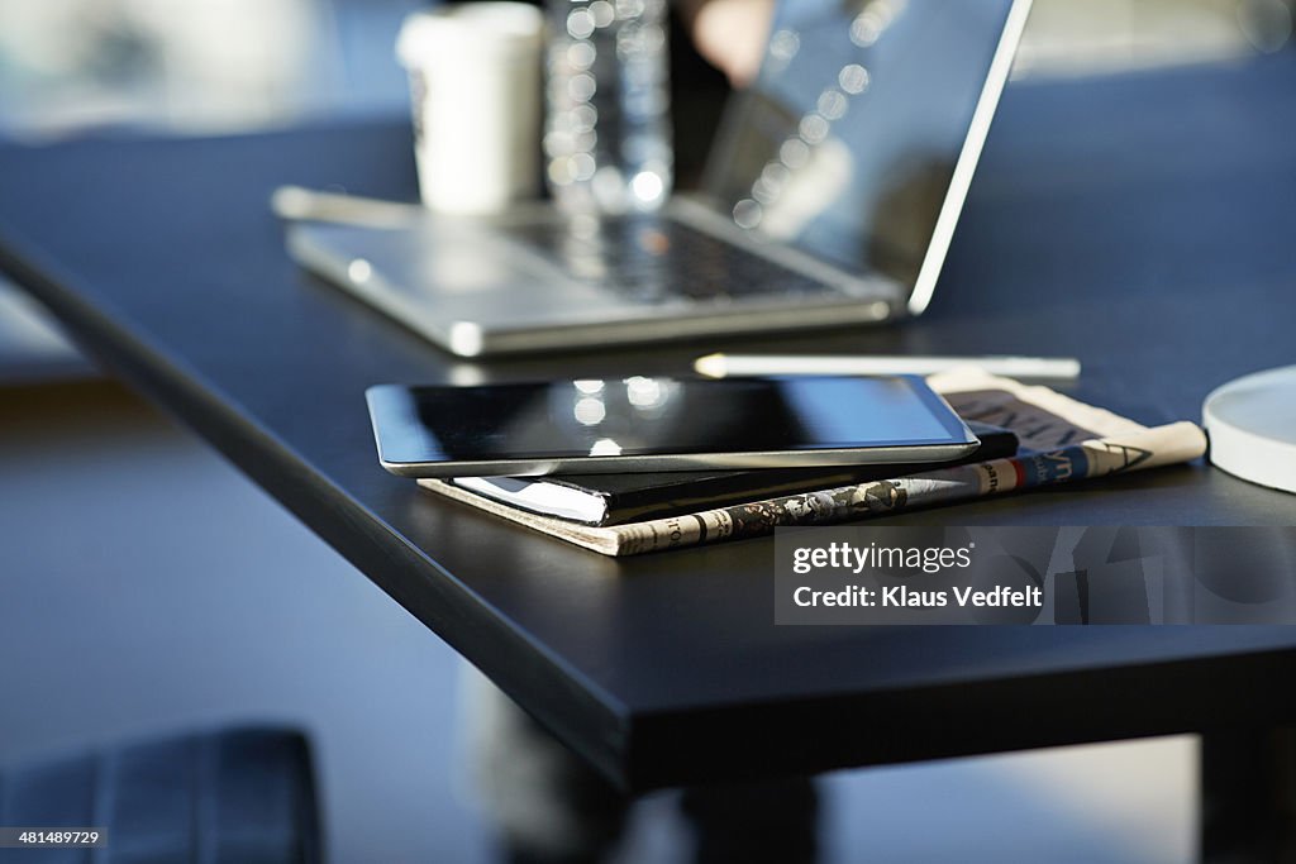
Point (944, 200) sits 1226 mm from the camera.
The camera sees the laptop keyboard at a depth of 1294 mm.
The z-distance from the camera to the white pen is 1147 mm.
